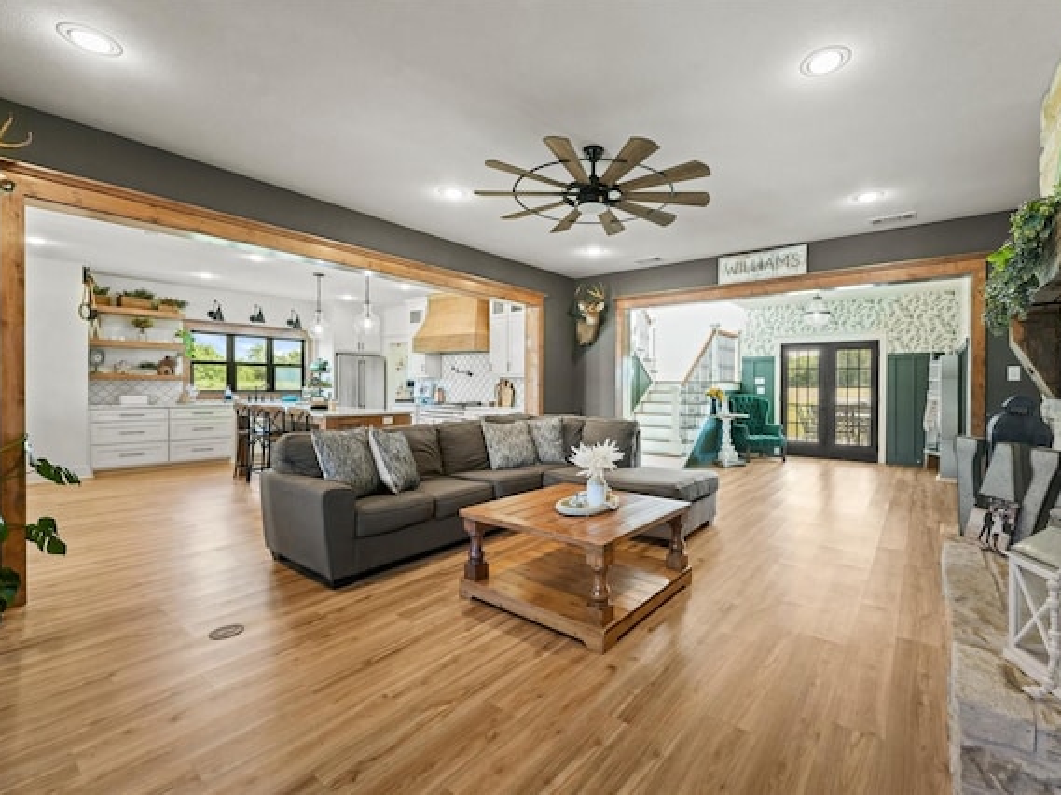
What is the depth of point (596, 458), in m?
2.939
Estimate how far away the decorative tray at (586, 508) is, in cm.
293.9
